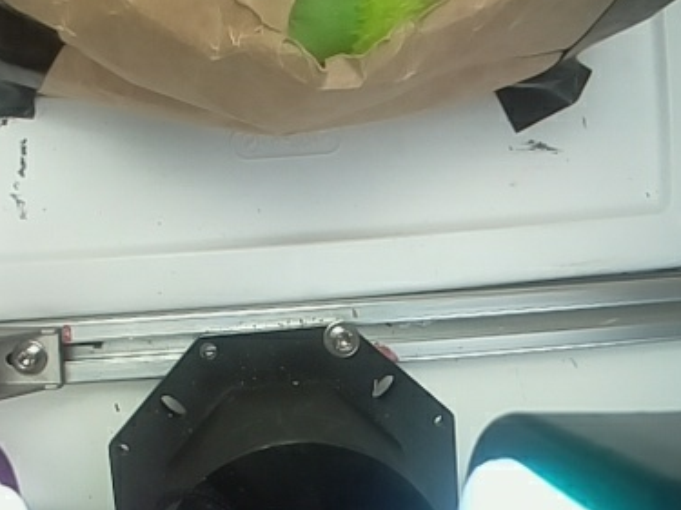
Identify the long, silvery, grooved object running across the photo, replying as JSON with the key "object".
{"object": "metal rail"}

Please compare the spot at pixel <273, 215> and the black mount at pixel <287, 434> and say which is nearer to the camera.
The black mount is nearer the lens.

What distance separates the spot at pixel <273, 215> from the spot at pixel <249, 35>? (Unit: cm)
Around 14.7cm.

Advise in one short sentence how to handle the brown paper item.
Grip it gently so the thin paper doesn't tear.

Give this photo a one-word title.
Workbench

